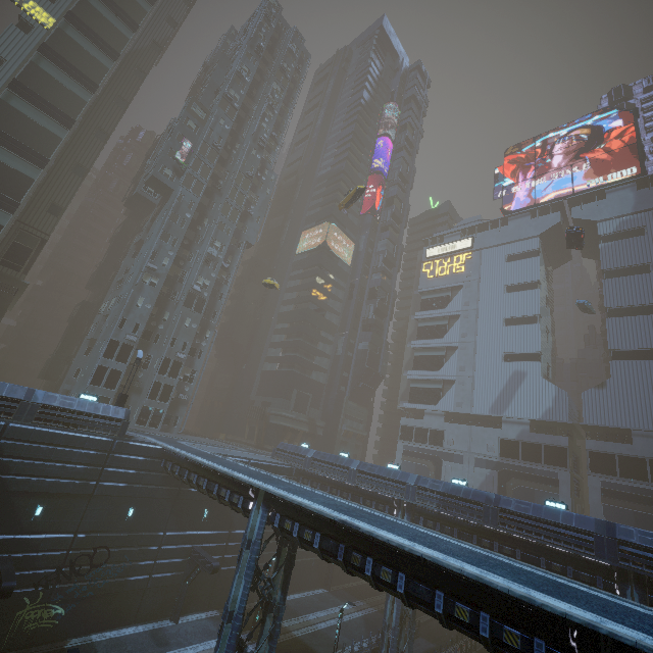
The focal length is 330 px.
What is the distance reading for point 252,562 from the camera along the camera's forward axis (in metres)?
15.6

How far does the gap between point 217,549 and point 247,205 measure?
4579cm

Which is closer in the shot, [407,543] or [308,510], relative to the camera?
[407,543]

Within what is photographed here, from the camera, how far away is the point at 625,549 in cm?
1772

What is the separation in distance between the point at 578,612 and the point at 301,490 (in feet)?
42.2

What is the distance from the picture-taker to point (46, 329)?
69125 millimetres

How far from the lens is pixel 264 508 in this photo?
16547 millimetres

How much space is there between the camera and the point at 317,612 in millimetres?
31156

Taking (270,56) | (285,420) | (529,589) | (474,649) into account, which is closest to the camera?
(529,589)

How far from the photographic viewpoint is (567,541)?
63.3 ft

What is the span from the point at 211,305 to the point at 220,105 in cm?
3014

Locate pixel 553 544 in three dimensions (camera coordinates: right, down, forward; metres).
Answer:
(13.78, 13.22, 19.81)

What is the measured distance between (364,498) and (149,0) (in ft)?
223

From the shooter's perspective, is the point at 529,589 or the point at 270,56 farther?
the point at 270,56

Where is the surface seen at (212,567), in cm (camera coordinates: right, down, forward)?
(-841, 1783, 2412)

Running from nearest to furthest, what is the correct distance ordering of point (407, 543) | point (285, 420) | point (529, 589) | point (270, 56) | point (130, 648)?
point (529, 589)
point (407, 543)
point (130, 648)
point (285, 420)
point (270, 56)

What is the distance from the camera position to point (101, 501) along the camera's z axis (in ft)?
74.3

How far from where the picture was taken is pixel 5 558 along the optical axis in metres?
18.6

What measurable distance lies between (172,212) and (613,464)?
202 feet

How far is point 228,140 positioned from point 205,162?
26.5ft

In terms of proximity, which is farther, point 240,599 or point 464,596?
point 240,599

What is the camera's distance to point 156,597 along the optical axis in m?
24.6

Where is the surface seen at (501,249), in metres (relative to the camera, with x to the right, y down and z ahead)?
(31.03, -13.66, 57.91)
